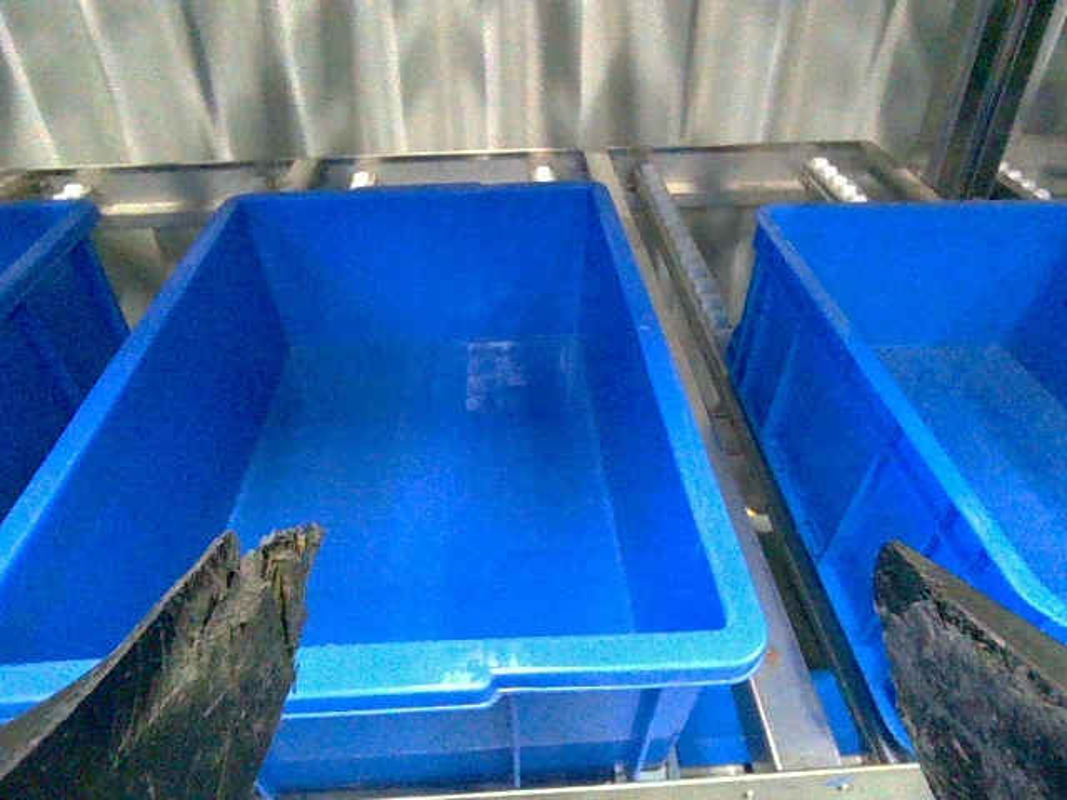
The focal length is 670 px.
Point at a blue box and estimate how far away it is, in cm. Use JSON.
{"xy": [60, 320], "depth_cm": 59.0}
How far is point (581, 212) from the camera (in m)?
0.69
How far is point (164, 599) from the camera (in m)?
0.08
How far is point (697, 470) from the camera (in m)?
0.37
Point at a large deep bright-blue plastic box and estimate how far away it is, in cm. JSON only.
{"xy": [427, 374], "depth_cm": 70.5}
